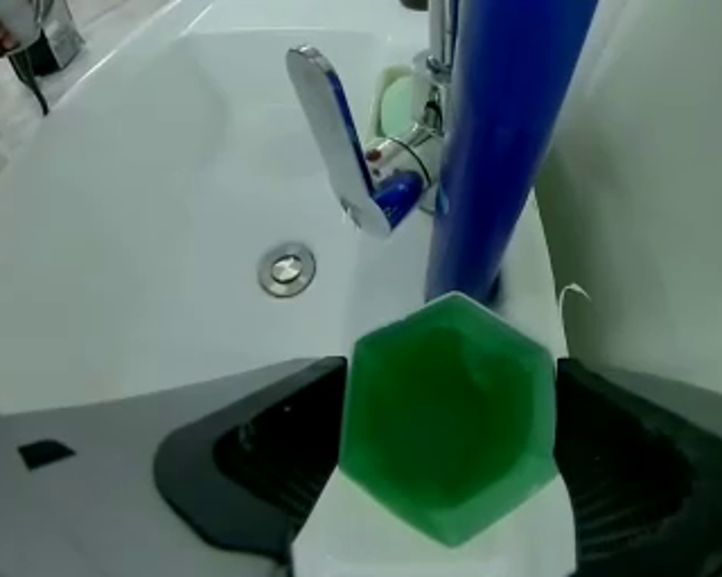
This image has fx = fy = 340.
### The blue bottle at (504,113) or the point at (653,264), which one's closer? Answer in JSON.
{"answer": "blue bottle at (504,113)"}

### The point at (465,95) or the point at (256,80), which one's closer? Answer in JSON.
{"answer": "point at (465,95)"}

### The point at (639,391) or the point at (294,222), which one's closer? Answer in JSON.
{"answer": "point at (639,391)"}

